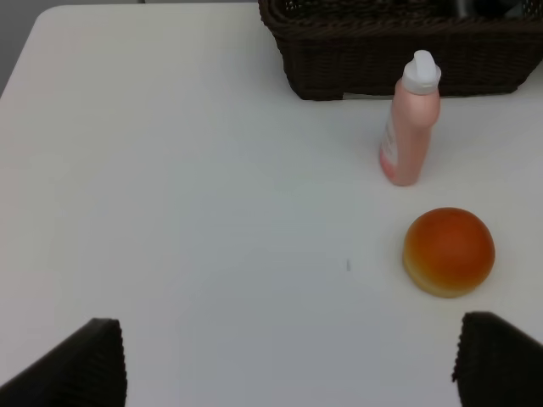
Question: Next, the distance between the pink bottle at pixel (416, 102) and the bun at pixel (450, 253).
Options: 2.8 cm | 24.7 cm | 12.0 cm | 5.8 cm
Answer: 12.0 cm

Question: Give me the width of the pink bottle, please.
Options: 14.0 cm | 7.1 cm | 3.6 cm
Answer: 3.6 cm

